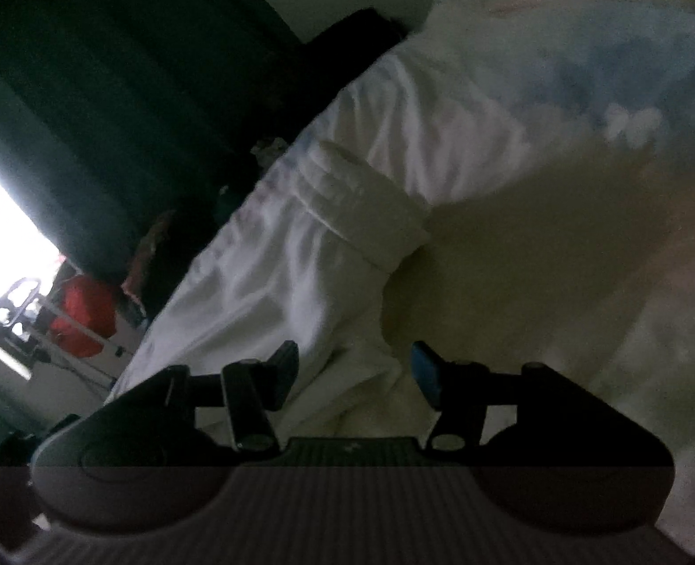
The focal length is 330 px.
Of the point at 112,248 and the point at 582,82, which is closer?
the point at 582,82

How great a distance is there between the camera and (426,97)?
1.516 feet

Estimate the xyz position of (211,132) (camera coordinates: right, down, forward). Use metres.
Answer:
(-0.655, -0.713, 1.361)

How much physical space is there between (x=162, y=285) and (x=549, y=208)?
1116 mm

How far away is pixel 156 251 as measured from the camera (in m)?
1.141

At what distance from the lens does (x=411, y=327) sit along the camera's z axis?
254 millimetres

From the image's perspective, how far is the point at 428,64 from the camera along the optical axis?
530mm

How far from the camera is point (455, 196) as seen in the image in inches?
12.23

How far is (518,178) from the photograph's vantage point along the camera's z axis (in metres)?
0.267

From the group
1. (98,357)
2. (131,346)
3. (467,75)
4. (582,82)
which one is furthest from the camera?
(131,346)

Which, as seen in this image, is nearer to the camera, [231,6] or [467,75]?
[467,75]

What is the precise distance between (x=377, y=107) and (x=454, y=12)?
420 millimetres

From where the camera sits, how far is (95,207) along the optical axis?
3.719 ft

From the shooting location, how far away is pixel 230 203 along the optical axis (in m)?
1.010

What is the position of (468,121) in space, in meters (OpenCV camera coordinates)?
(0.157, -0.209, 0.369)

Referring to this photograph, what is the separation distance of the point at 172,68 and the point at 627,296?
1.762 metres

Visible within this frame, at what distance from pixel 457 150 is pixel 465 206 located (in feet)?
0.340

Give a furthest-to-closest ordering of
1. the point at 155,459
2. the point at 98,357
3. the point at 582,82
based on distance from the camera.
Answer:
1. the point at 98,357
2. the point at 582,82
3. the point at 155,459

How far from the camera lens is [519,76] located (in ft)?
1.151

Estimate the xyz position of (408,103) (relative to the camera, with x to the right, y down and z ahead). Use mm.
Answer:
(100, -296, 483)

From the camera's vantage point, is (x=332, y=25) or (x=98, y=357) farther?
(x=332, y=25)

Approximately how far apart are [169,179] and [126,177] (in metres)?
0.213

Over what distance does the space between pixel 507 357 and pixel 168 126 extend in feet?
5.257
